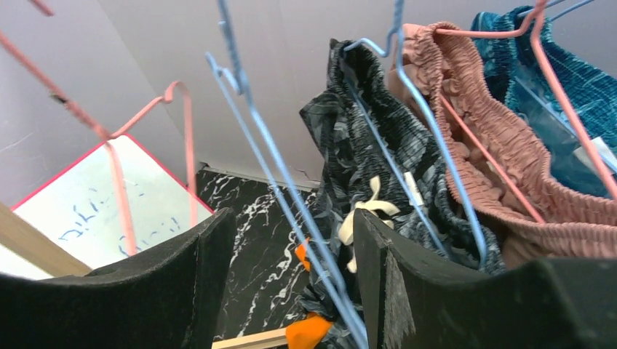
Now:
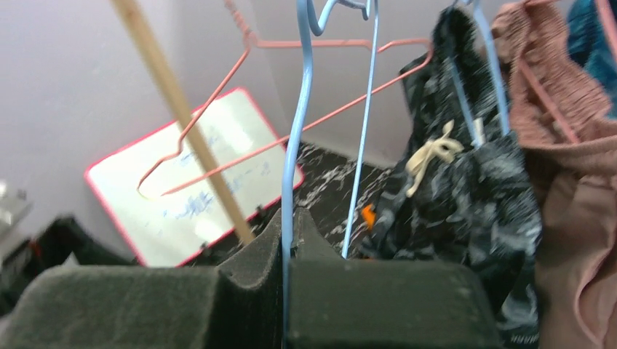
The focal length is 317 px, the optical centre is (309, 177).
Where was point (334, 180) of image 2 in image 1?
[258, 214]
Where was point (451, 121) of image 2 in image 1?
[377, 177]
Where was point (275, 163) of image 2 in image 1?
[184, 215]
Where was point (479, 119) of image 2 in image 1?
[409, 172]
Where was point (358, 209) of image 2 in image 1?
[290, 248]
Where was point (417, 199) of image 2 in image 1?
[358, 274]
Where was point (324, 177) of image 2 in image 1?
[246, 213]
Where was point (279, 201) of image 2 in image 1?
hidden
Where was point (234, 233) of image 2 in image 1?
hidden
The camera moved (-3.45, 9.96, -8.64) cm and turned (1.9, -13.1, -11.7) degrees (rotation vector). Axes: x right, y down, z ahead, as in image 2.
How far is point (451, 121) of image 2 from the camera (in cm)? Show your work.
Same point in image 1: (377, 177)
Lens distortion: small
Without the rotation = (377, 177) rotated by (-1.9, 13.1, 11.7) degrees = (455, 211)
Parallax in y = 211 - 121 = 90 px
Pixels from centre = 211 - 177 = 34 px
Depth = (focal length * move down - pixels from centre * move ahead) / parallax = (317 * 9.96 - 34 * (-8.64)) / 90 = (3157.32 - (-293.76)) / 90 = 3451.08 / 90 = 38.3 cm
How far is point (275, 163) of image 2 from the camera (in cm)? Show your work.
Same point in image 1: (184, 215)
Lens distortion: small
Without the rotation = (184, 215) rotated by (-1.9, 13.1, 11.7) degrees = (256, 205)
Parallax in y = 205 - 163 = 42 px
Pixels from centre = 205 - 177 = 28 px
Depth = (focal length * move down - pixels from centre * move ahead) / parallax = (317 * 9.96 - 28 * (-8.64)) / 42 = (3157.32 - (-241.92)) / 42 = 3399.24 / 42 = 80.9 cm
